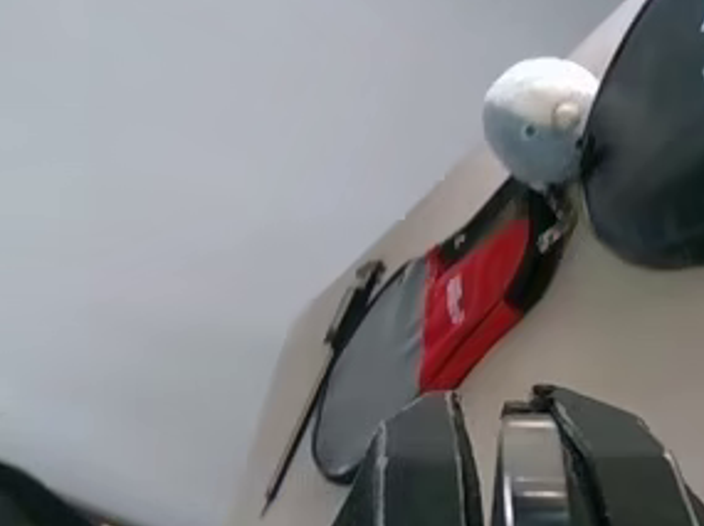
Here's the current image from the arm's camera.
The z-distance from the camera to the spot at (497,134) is 55.9 cm.
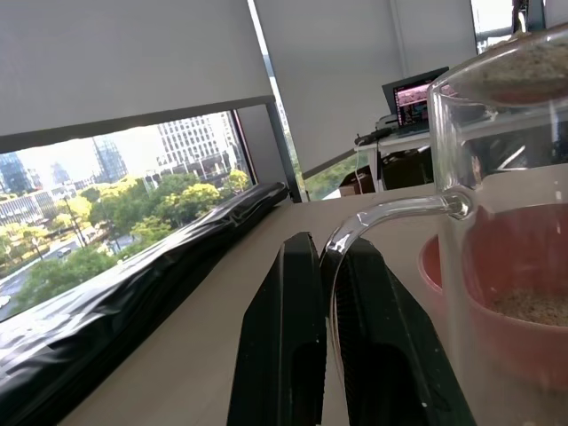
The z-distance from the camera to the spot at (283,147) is 95.6 cm.
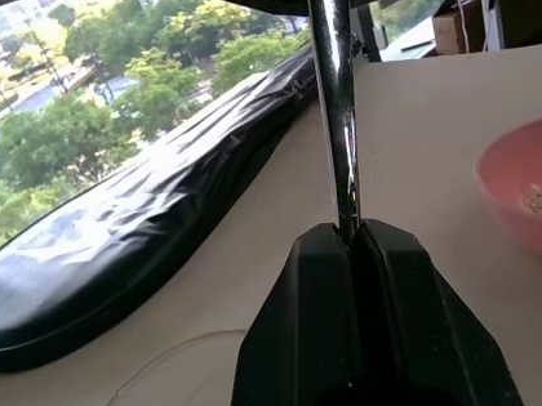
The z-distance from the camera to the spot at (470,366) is 6.0 cm.
